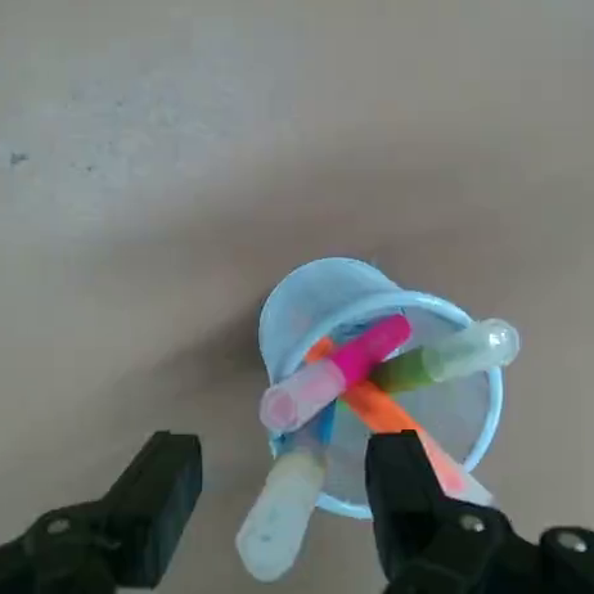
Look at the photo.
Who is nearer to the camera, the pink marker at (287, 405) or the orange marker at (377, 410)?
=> I'd say the pink marker.
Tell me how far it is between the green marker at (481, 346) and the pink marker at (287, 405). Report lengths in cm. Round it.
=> About 7 cm, straight-line.
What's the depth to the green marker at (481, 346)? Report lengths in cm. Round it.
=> The camera is 17 cm from the green marker at (481, 346).
